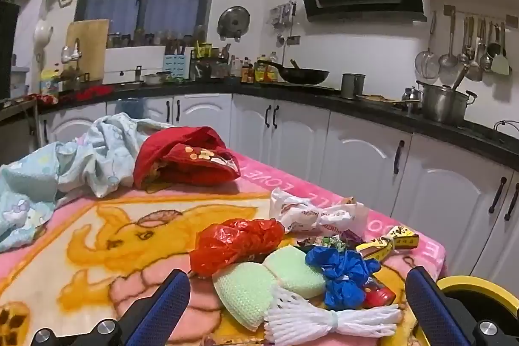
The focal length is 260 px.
Please state which is smaller in reality, the red plastic bag seen at (226,243) or the red cloth seen at (177,154). Answer: the red plastic bag
which direction does the white paper wrapper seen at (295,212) need to be dragged to reach the red cloth seen at (177,154), right or left? Answer: left
Which is it for the red cloth seen at (177,154) to reach the red plastic bag seen at (226,243): farther from the camera, or closer to it? Answer: closer
To head to the white paper wrapper, should the red cloth seen at (177,154) move down or up in the image? Answer: down
In the image, to move the red plastic bag seen at (226,243) to the red cloth seen at (177,154), is the direction down or up? Answer: up
Is the red plastic bag seen at (226,243) a place that the white paper wrapper reaches by moving closer to the camera or farther from the camera? Answer: closer
